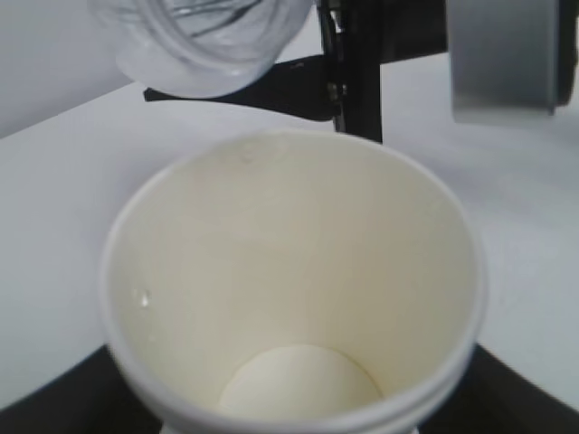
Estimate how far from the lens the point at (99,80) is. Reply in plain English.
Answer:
The point at (99,80) sits about 42.4 centimeters away.
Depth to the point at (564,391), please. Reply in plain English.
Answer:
I'd estimate 19.1 centimeters.
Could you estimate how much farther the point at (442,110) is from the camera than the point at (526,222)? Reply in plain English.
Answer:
By about 10.2 centimeters.
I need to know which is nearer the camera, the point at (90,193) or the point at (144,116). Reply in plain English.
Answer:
Going with the point at (90,193).
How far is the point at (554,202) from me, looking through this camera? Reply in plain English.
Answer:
It's about 28.4 centimeters away.
